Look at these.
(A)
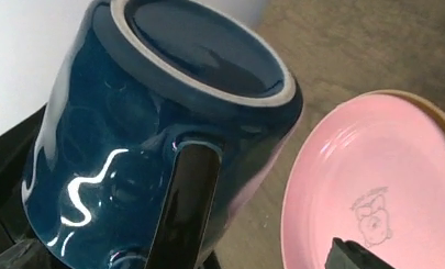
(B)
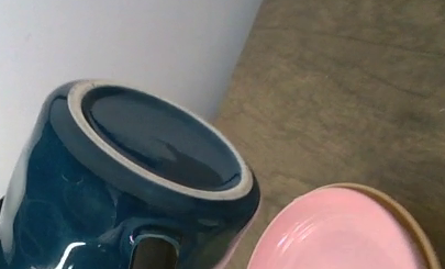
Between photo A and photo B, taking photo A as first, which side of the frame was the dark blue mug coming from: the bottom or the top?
The top
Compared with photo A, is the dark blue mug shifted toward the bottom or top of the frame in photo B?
Bottom
